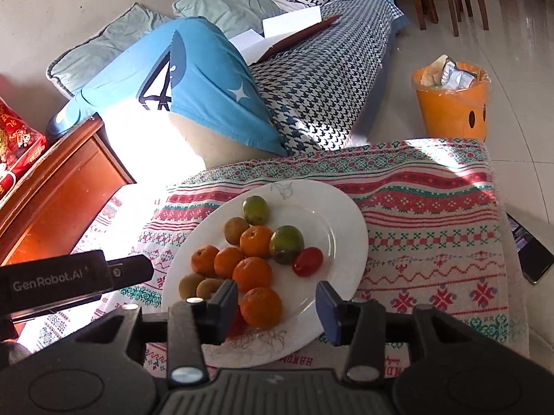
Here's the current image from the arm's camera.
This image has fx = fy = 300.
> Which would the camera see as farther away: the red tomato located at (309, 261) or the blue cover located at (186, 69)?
I'd go with the blue cover.
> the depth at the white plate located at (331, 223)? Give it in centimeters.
I'd say 26.1 cm.
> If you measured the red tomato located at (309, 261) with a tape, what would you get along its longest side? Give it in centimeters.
I make the red tomato located at (309, 261) about 2.7 cm.
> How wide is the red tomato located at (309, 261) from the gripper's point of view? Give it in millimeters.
roughly 19 mm
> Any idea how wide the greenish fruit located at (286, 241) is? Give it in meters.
About 0.027 m, judging by the image.
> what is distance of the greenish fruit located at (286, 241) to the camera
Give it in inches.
Roughly 9.6 in from the viewpoint.
